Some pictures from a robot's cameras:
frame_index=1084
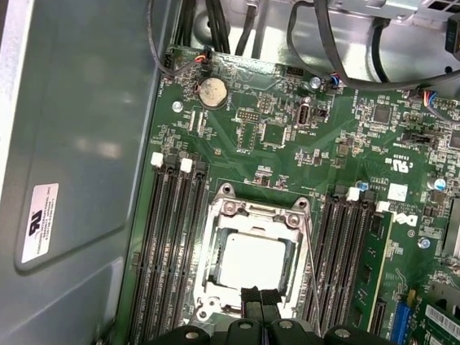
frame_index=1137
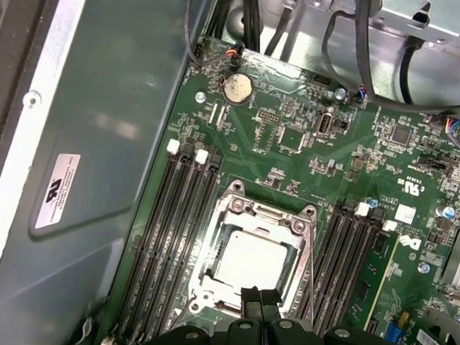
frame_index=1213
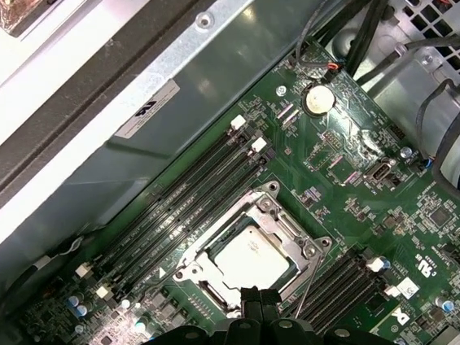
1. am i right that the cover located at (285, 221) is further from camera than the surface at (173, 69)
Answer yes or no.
Yes.
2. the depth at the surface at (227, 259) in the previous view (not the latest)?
0.227 metres.
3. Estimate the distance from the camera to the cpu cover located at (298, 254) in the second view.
0.228 metres.
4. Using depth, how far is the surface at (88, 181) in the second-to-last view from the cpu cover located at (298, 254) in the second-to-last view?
0.149 metres.
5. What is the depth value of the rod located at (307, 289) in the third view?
0.229 metres.
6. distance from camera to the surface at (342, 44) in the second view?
0.243 metres.
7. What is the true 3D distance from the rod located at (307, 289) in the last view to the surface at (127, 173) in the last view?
0.149 metres.
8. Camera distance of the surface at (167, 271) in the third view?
0.236 metres.
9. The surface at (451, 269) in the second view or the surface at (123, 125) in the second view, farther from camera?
The surface at (451, 269) in the second view.
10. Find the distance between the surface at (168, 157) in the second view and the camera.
0.226 metres.
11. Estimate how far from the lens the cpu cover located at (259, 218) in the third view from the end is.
0.228 metres.
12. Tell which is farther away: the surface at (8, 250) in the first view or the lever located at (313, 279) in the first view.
The lever located at (313, 279) in the first view.
